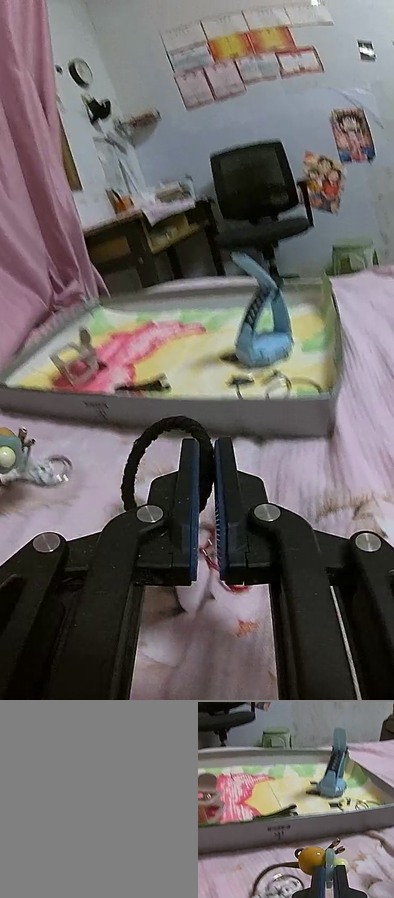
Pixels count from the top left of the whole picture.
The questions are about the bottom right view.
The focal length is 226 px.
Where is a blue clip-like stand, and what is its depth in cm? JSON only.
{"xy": [335, 775], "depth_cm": 33.2}
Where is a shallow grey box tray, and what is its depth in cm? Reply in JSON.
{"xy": [273, 832], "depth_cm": 22.0}
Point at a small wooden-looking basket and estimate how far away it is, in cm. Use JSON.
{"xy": [198, 807], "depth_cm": 22.4}
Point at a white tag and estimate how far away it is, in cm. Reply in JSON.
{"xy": [273, 889], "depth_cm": 17.0}
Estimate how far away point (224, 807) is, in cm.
25.3
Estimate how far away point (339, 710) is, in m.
2.312
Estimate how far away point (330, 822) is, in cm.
24.4
